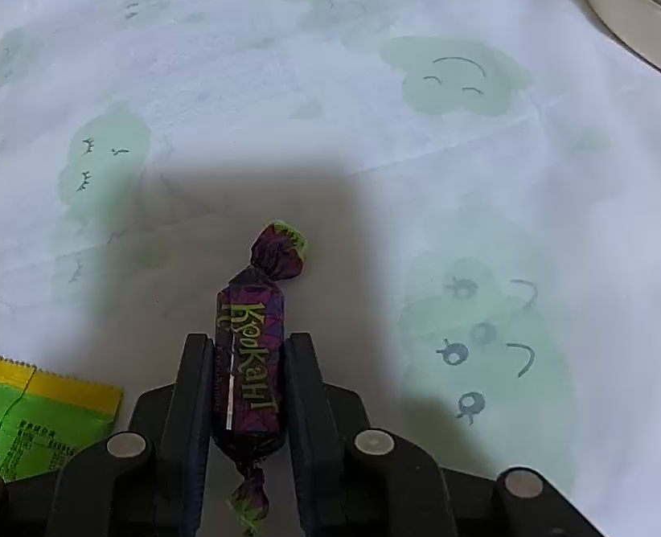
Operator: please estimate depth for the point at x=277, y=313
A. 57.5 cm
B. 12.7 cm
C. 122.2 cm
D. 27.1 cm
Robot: B
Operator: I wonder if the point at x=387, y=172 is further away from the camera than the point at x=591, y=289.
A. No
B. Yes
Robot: B
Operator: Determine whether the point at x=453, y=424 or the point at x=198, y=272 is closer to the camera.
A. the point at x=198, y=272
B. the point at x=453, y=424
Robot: B
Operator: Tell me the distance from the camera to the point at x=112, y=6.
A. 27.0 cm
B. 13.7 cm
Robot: A
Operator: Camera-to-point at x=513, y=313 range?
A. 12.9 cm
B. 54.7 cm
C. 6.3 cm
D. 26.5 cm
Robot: A
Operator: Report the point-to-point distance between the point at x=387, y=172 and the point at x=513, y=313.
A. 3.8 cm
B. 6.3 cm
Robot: B
